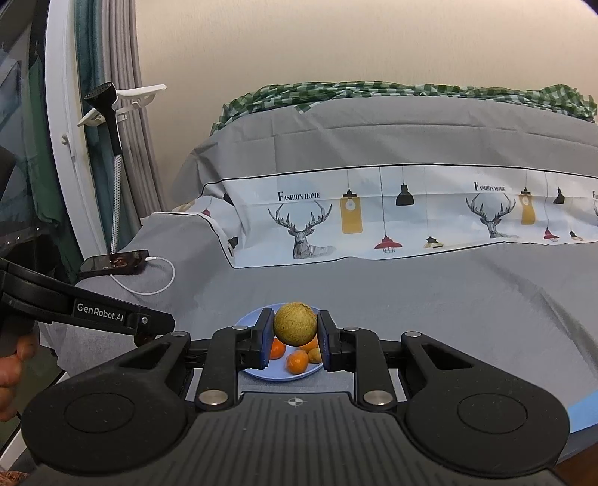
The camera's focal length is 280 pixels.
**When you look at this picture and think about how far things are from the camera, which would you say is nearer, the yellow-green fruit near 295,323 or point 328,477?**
point 328,477

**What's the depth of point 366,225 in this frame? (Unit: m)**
approx. 0.819m

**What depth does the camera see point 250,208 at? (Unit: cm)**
approx. 83.8cm

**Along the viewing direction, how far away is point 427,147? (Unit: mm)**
approx. 729mm

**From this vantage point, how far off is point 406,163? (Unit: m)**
approx. 0.752m

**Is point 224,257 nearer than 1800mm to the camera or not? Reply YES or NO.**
YES

